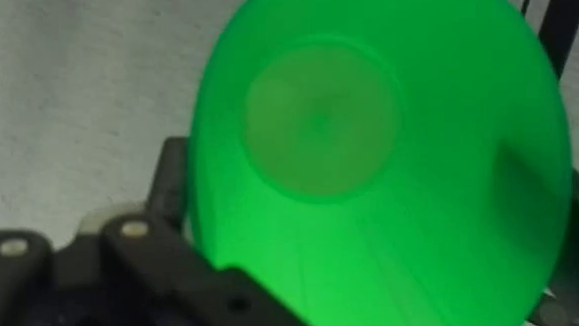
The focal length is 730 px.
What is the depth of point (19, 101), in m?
1.386
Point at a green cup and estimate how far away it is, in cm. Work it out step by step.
Position in the image: (384, 155)
Edge pixels: (191, 138), (569, 141)
Apparent size = sqrt((569 - 191)^2 + (141 - 138)^2) = 378 px
Physical size: about 7.4 cm
Depth = focal length * physical size / apparent size = 730 * 7.4 / 378 = 14.3 cm
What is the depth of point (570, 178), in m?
0.136
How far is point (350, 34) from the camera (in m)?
0.156
